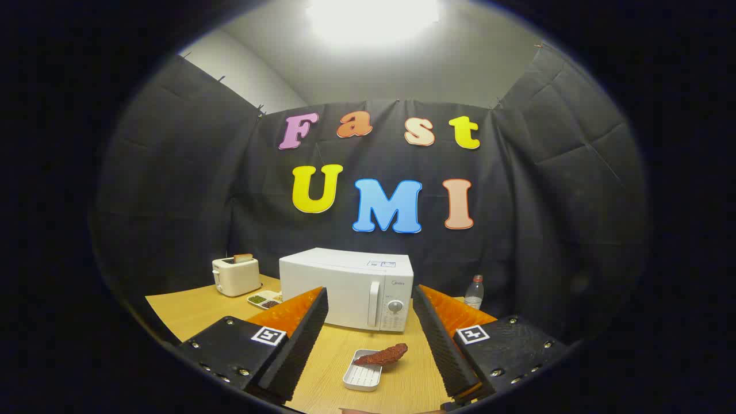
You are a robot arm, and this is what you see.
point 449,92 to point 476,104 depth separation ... 75.2 cm
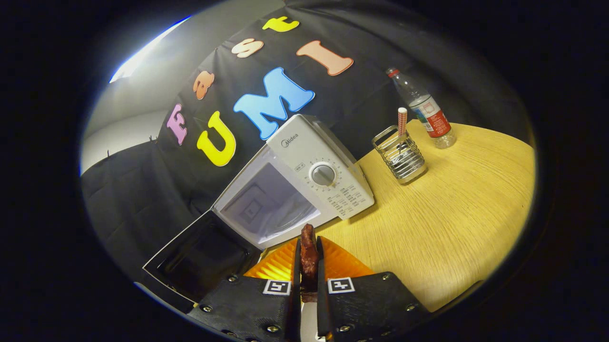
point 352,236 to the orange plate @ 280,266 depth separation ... 18.7 cm
